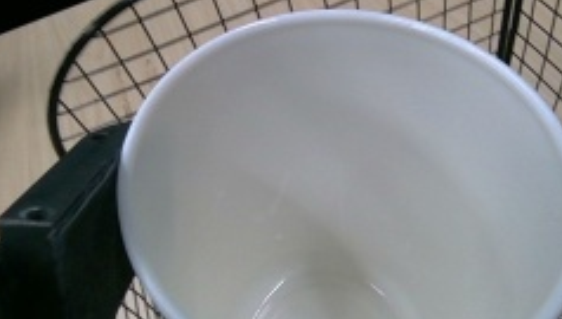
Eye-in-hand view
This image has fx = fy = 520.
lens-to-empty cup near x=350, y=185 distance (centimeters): 11.6
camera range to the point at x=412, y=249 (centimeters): 11.5
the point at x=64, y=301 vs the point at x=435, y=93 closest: point at x=64, y=301
